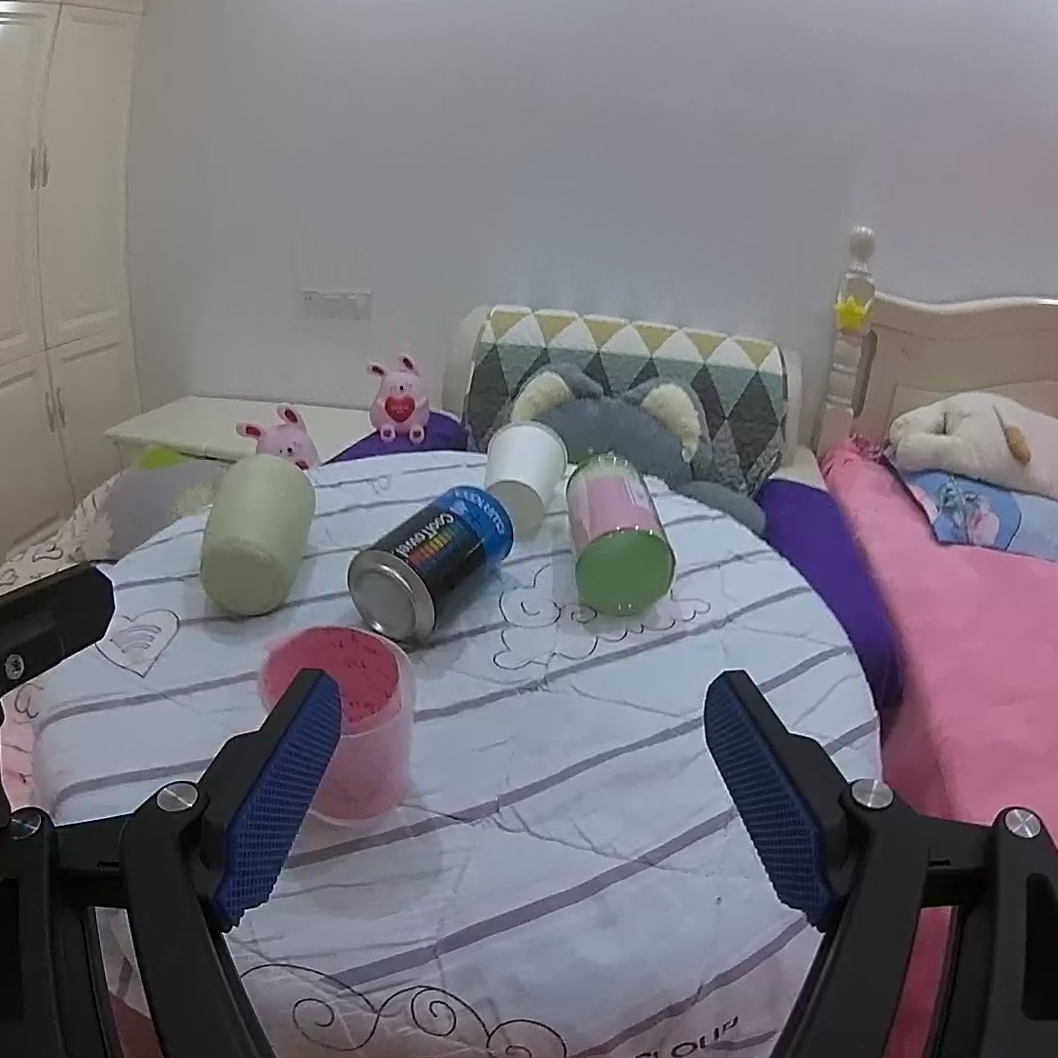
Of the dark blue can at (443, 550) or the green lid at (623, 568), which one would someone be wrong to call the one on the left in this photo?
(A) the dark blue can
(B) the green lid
B

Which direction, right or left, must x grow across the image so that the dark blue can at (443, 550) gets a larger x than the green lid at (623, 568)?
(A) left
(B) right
A

